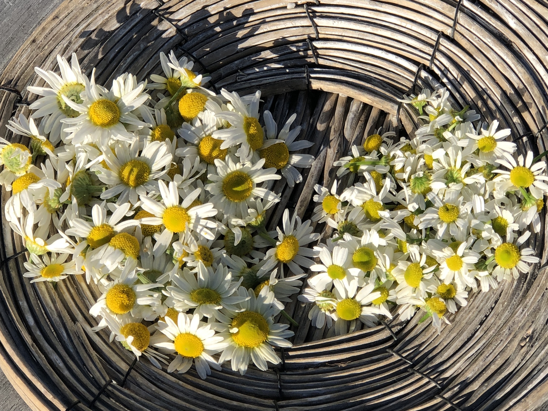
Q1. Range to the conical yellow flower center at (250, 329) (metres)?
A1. Around 0.244 metres.

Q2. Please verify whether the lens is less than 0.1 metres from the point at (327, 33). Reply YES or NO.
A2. NO.

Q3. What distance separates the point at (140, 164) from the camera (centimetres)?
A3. Around 24.8 centimetres.

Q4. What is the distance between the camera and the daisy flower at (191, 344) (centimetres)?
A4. Around 24.5 centimetres.

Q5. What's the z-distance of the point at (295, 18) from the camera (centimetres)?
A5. Around 28.0 centimetres.

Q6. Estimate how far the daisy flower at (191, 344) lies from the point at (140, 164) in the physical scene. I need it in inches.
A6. Around 2.6 inches.

